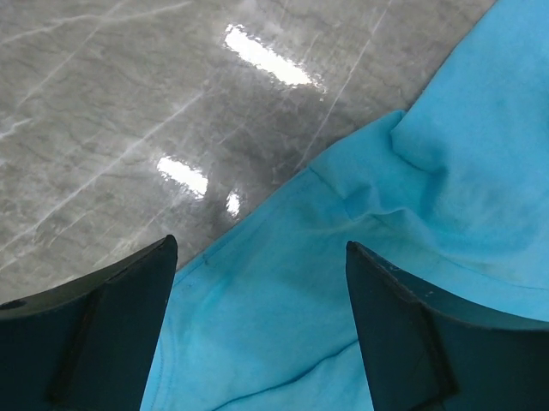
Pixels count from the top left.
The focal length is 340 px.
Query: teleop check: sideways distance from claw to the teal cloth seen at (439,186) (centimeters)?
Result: 8.9 to the right
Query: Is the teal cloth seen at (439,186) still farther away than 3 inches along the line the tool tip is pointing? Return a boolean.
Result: False
